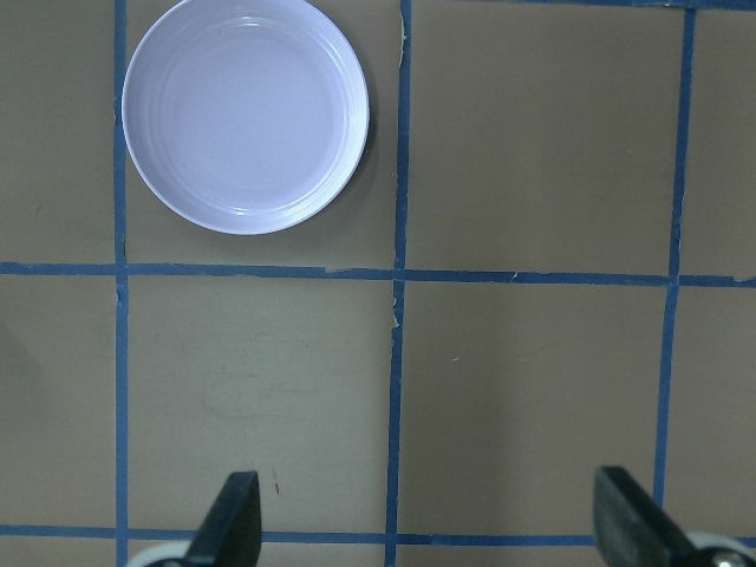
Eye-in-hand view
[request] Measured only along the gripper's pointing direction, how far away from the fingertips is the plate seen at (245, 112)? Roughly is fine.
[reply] 33 centimetres.
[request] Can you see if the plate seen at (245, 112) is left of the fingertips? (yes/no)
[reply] Yes.
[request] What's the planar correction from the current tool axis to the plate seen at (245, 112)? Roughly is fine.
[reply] Left: 13 centimetres and up: 17 centimetres.
